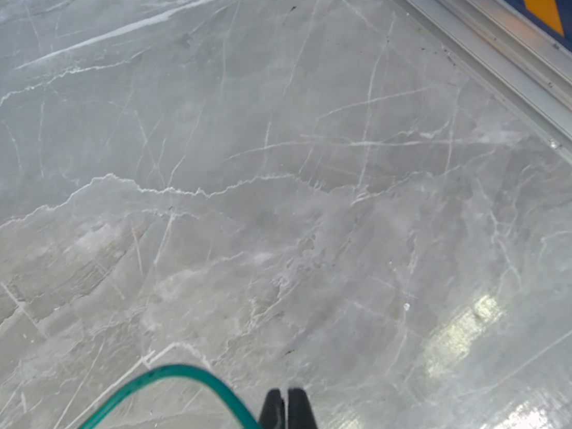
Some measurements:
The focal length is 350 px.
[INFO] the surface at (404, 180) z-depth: 17.5 centimeters
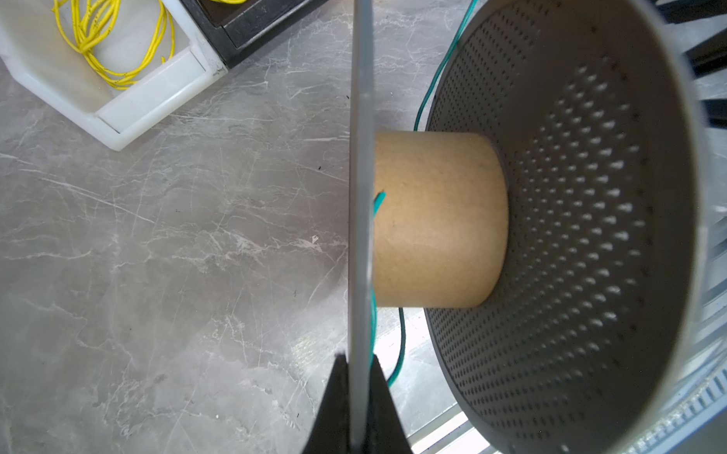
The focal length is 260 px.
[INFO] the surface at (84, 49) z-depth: 21.7 centimeters
